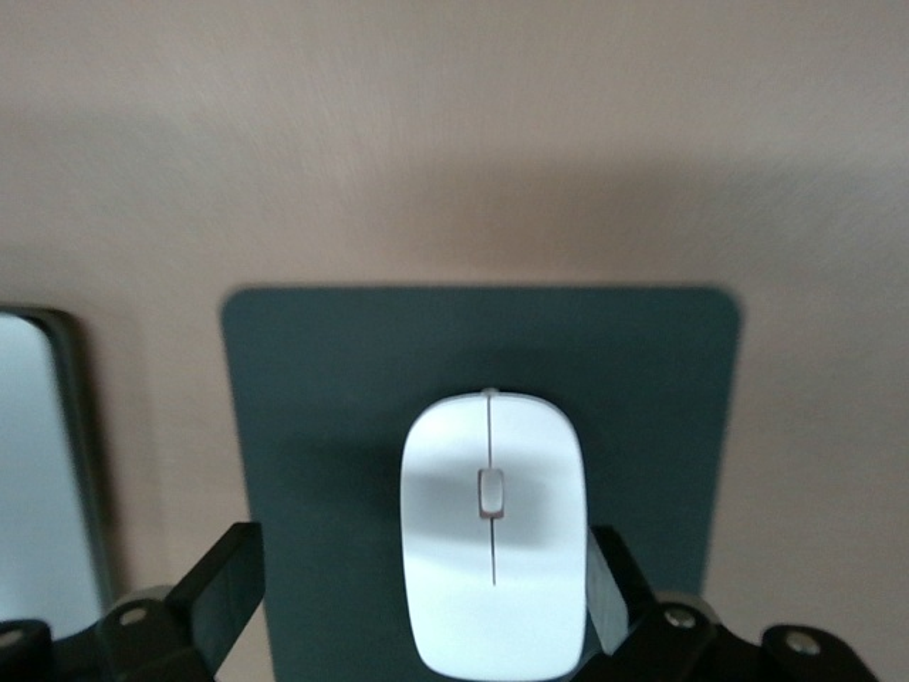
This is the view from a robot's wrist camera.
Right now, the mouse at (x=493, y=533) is 2.3 cm from the gripper tips.
